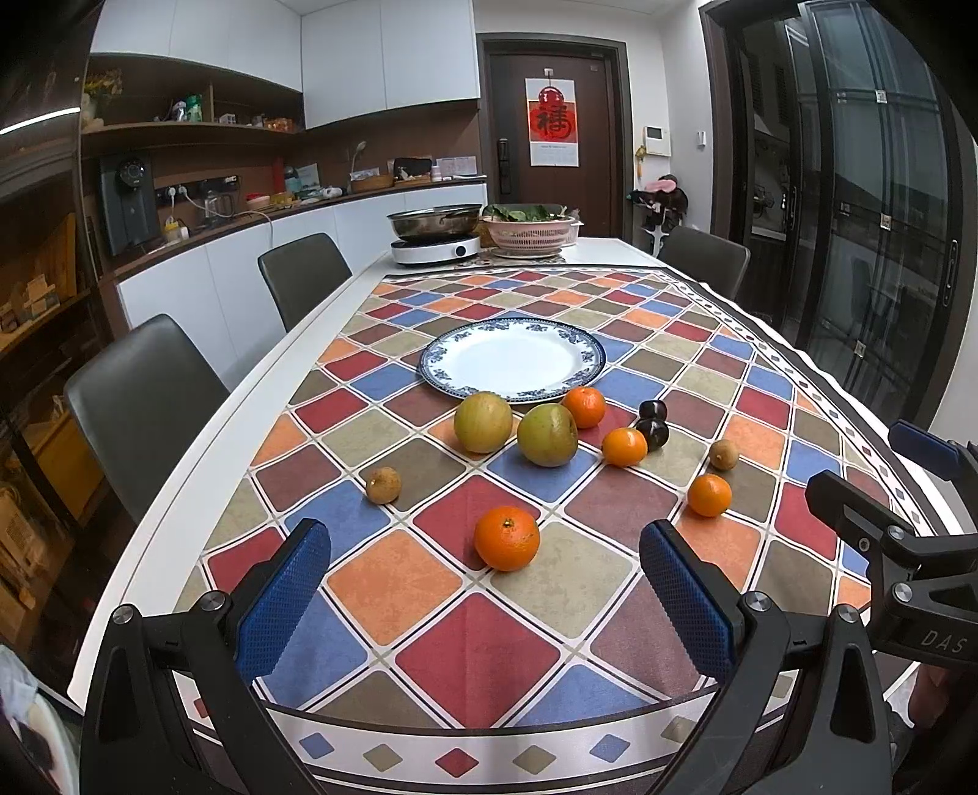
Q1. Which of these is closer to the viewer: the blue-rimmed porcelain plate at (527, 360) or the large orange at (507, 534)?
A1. The large orange, by the look of it.

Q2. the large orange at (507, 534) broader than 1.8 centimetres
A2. yes

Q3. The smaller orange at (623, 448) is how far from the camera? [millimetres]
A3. Looks like 276 millimetres.

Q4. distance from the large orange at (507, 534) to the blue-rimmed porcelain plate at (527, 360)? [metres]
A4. It's about 0.272 metres.

